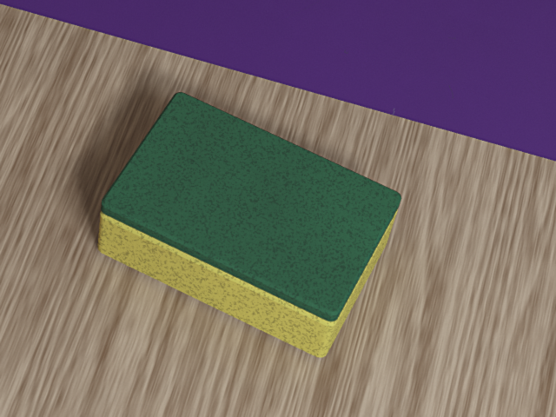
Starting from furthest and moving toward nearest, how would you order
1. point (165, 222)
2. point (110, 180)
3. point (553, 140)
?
point (553, 140)
point (110, 180)
point (165, 222)

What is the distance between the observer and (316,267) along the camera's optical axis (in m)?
0.587

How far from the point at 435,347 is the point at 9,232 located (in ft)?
0.520

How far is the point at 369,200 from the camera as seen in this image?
606 millimetres

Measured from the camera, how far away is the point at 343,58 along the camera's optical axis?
0.685 meters

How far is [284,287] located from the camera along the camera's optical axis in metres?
0.580

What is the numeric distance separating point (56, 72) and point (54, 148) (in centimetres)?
3.6

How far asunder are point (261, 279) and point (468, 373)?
8.5 cm

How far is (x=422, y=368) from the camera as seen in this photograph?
60.6 centimetres

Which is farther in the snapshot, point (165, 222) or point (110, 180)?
point (110, 180)

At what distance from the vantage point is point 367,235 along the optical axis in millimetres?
597

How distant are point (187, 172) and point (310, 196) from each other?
44 mm

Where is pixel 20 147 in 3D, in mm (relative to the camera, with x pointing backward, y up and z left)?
(-638, 23, 96)

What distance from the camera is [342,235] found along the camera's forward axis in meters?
0.596

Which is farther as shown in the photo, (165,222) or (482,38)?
(482,38)

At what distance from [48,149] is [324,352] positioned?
0.131 m

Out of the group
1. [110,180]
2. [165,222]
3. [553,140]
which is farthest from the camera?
[553,140]

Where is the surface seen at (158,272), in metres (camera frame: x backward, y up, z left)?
(-0.606, -0.023, 0.042)

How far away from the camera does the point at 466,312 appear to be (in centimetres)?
62.2

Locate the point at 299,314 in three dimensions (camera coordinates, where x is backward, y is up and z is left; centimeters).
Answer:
(-58.6, -3.6, -0.7)

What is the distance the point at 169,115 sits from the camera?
24.23 inches

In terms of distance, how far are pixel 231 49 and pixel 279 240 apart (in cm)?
11.7
